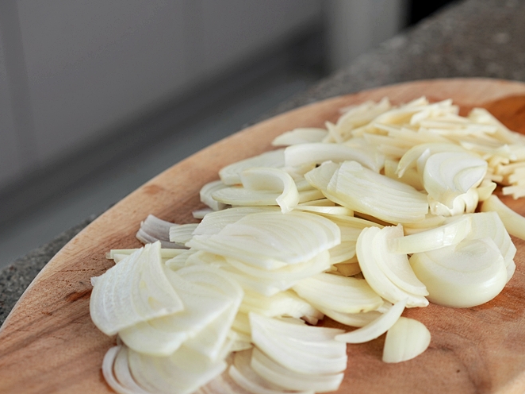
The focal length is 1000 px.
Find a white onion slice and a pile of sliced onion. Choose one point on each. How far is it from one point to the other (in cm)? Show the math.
White onion slice: pixel (271, 238), depth ≈ 43.0 cm
Pile of sliced onion: pixel (320, 256), depth ≈ 42.8 cm
Difference in the image plane ≈ 2.3 cm
Depth difference = 43.0 - 42.8 = 0.2 cm
Distance = √(difference in the image plane² + depth difference²) = √(2.3² + 0.2²) = 2.3 cm
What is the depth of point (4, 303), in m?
0.478
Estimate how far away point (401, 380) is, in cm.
40.3
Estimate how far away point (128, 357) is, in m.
0.408
